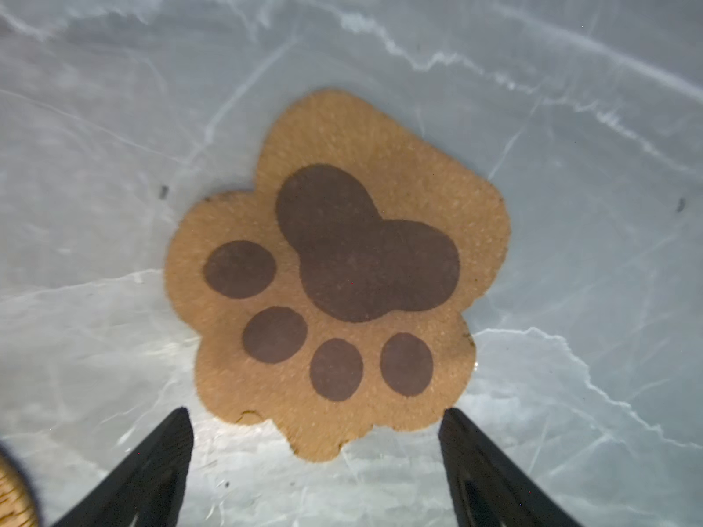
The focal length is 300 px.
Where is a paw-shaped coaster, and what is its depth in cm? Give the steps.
Location: (333, 255)
Edge pixels: (245, 423), (428, 144)
Size in pixels = √((428 - 245)² + (423 - 144)²) = 334 px
Actual size ≈ 11.8 cm
Distance from the camera = focal length × actual size / size in pixels = 300 × 11.8 / 334 = 10.6 cm
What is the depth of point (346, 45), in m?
0.10
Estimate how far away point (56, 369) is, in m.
0.12
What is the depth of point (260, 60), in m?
0.10
